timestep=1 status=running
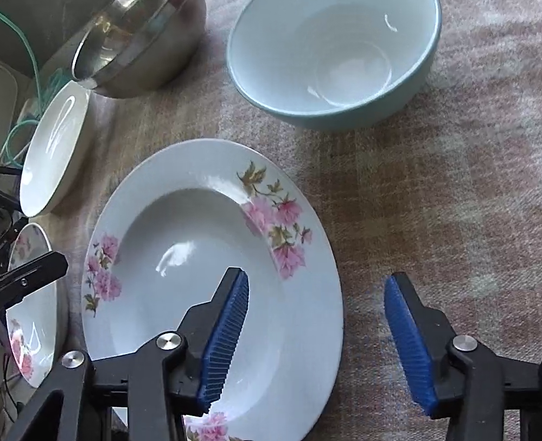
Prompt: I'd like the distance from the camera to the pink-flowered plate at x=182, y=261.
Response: 21.2 cm

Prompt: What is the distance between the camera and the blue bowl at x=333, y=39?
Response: 17.5 cm

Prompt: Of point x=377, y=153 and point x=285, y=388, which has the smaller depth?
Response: point x=285, y=388

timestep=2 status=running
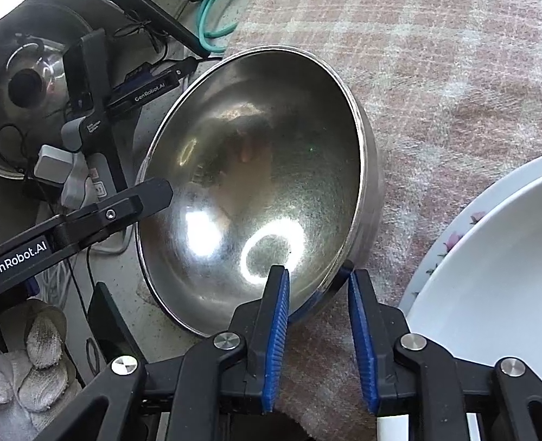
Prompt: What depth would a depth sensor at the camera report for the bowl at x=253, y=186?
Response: 18.8 cm

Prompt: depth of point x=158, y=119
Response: 39.9 cm

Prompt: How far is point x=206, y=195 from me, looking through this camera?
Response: 19.9 cm

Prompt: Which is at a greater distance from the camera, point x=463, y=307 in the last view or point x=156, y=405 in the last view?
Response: point x=463, y=307 in the last view

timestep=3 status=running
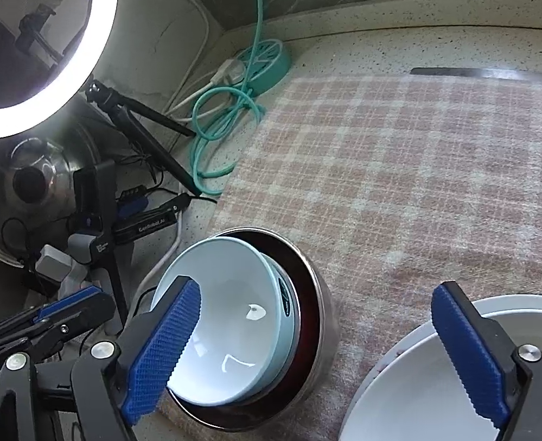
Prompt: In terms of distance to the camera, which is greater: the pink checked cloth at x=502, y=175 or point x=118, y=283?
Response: point x=118, y=283

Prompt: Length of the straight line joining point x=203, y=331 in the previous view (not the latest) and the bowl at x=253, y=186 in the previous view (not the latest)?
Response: 8.3 cm

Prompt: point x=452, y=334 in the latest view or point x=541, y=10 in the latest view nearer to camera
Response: point x=452, y=334 in the latest view

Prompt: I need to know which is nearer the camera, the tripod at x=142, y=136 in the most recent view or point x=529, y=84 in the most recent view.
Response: point x=529, y=84 in the most recent view

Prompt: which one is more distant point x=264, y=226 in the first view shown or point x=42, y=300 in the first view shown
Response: point x=42, y=300 in the first view shown

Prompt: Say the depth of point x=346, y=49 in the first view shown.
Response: 17.2 cm

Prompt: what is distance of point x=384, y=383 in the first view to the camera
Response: 14.6 cm

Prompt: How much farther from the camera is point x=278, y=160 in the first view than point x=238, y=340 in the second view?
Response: 12.0 cm

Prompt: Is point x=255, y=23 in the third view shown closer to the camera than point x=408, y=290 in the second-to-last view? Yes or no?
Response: no

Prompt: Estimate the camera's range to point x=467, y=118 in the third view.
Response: 25.4 cm

